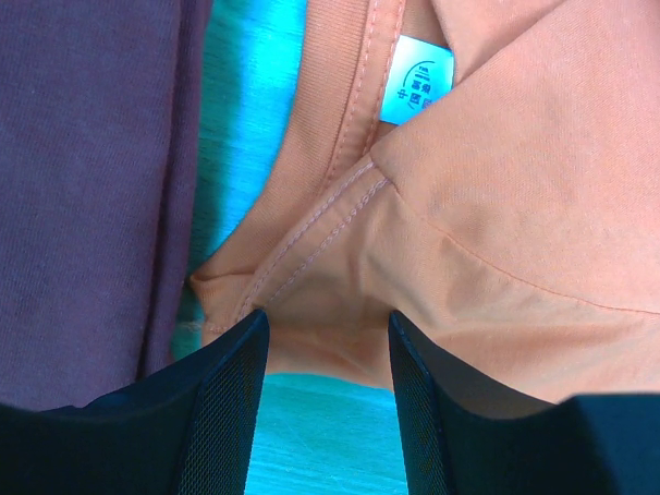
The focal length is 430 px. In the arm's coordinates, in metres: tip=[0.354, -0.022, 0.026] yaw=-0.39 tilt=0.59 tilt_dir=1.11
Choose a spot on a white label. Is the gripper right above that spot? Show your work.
White label: at (422, 71)
Spot straight below the gripper: (325, 314)
Offset right in the picture ≈ 0.031 m
Offset up in the picture ≈ 0.081 m
Picture right, in the arm's axes = (cos(yaw), sin(yaw)) = (cos(-0.39), sin(-0.39)) = (0.925, -0.380)
Picture up, in the arm's axes = (-sin(yaw), cos(yaw)) = (0.380, 0.925)
Move = offset right * picture right + offset up * picture up = 0.031 * (0.925, -0.380) + 0.081 * (0.380, 0.925) = (0.059, 0.063) m
Target = tip + move = (0.354, -0.022) + (0.059, 0.063) = (0.413, 0.041) m
Distance to move = sqrt(0.059^2 + 0.063^2) = 0.086 m
Lined up (within 0.02 m)? 0.086 >= 0.02, so no
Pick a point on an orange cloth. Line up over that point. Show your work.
Orange cloth: at (518, 217)
Spot straight below the gripper: (325, 314)
Offset right in the picture ≈ 0.065 m
Offset up in the picture ≈ 0.036 m
Picture right, in the arm's axes = (cos(yaw), sin(yaw)) = (cos(-0.39), sin(-0.39)) = (0.925, -0.380)
Picture up, in the arm's axes = (-sin(yaw), cos(yaw)) = (0.380, 0.925)
Move = offset right * picture right + offset up * picture up = 0.065 * (0.925, -0.380) + 0.036 * (0.380, 0.925) = (0.074, 0.009) m
Target = tip + move = (0.354, -0.022) + (0.074, 0.009) = (0.428, -0.013) m
Distance to move = sqrt(0.074^2 + 0.009^2) = 0.075 m
Already lined up (within 0.02 m)? 0.075 >= 0.02, so no
